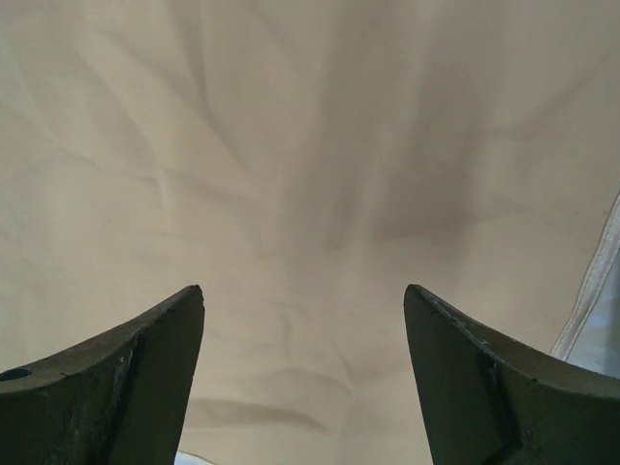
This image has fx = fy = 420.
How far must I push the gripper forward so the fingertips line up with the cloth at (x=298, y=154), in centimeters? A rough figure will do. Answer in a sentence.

Ignoring sideways offset, the cloth at (x=298, y=154) is ahead of the fingertips along the gripper's pointing direction by 7 centimeters.

